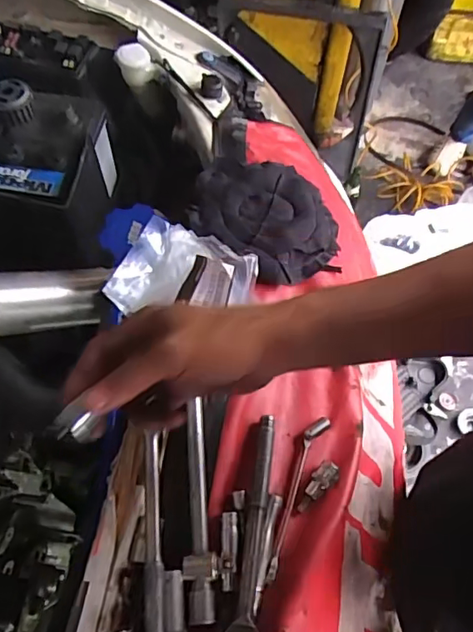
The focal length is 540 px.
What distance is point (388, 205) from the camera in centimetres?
208.4

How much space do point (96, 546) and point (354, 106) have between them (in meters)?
2.040

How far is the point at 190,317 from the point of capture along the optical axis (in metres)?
0.360

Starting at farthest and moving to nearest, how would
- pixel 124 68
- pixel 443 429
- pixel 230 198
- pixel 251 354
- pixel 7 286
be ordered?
pixel 443 429
pixel 124 68
pixel 230 198
pixel 7 286
pixel 251 354

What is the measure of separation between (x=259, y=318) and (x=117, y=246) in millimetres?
238

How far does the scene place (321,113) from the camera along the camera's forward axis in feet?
6.936

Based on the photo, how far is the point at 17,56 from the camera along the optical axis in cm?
73.8

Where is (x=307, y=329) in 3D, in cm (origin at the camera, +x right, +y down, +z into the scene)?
(4.9, 0.9, 36.4)

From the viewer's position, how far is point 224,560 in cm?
44.6

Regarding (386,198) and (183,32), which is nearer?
(183,32)

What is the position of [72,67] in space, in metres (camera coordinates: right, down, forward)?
(-0.217, -0.328, 0.726)

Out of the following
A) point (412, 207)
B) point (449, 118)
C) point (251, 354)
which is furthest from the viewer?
point (449, 118)

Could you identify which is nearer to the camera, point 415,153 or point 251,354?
point 251,354

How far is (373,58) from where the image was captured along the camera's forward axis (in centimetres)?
189.8

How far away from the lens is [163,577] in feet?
1.399

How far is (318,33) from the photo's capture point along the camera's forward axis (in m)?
1.832

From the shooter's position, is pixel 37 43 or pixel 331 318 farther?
pixel 37 43

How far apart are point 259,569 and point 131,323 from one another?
0.820ft

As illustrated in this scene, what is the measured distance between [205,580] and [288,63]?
188.1 cm

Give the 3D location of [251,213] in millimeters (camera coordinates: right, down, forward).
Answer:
(18, -120, 635)

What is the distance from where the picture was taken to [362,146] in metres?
2.142

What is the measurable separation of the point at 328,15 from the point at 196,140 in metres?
1.188

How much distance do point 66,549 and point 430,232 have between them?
146.1 cm
